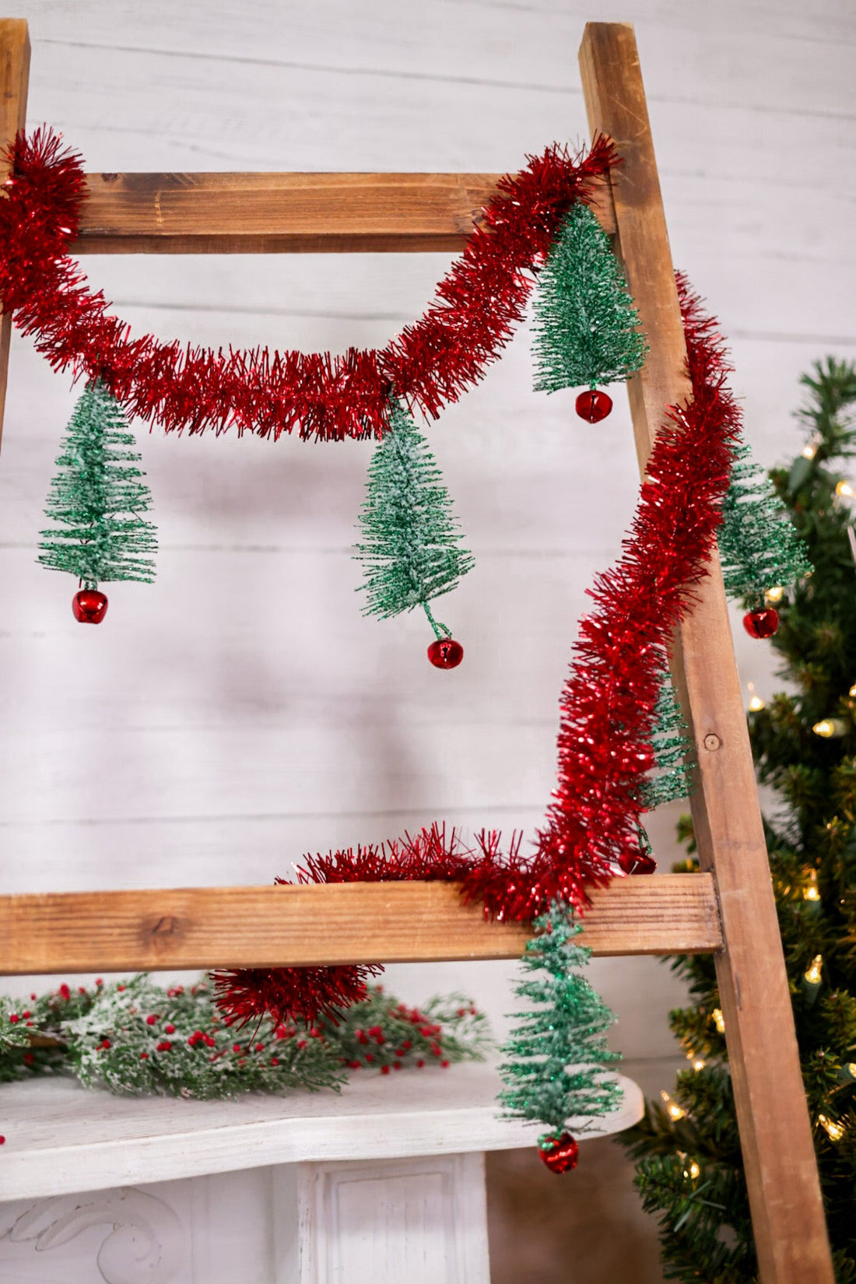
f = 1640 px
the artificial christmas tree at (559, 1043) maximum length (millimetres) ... 130
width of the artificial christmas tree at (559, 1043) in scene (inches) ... 2
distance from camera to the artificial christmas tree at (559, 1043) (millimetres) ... 793
